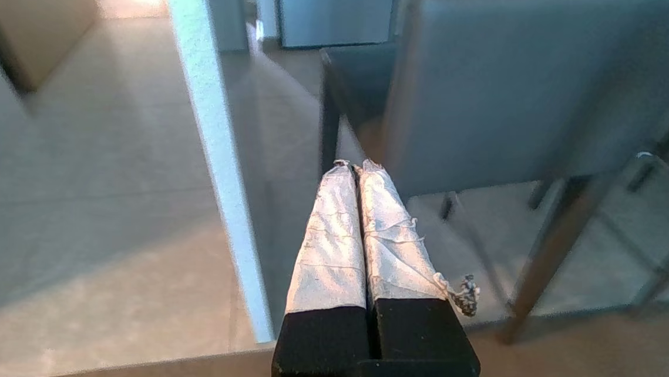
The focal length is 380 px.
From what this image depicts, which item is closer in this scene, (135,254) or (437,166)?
(437,166)

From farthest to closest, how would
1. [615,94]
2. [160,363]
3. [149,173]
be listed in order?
[149,173], [160,363], [615,94]

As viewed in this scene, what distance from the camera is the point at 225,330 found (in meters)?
0.918

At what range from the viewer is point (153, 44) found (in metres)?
2.157

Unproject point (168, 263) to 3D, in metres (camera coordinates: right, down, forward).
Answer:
(-0.471, 0.213, 1.055)

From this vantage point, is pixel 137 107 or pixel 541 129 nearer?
pixel 541 129

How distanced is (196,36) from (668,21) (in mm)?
489

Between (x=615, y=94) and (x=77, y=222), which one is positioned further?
(x=77, y=222)

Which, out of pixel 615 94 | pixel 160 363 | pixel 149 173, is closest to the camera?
pixel 615 94

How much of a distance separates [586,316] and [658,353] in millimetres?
153

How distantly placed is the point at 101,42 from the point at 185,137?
3.909 feet

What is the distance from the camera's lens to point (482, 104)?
434 mm

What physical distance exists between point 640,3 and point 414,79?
22.8 centimetres

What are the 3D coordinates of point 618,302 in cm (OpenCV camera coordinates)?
(74.7, 29.9, 101.7)

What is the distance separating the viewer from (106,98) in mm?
1714

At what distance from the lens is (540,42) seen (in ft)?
1.288

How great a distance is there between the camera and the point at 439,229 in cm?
118.9

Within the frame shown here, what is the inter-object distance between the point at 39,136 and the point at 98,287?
0.884 m

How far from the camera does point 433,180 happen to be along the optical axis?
0.507 meters

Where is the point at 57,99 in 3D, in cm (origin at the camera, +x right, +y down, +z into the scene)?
(-127.0, -41.0, 169.5)

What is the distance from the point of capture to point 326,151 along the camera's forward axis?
3.070 ft

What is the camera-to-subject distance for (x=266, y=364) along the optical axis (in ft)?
2.840

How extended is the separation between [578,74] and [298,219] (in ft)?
2.958
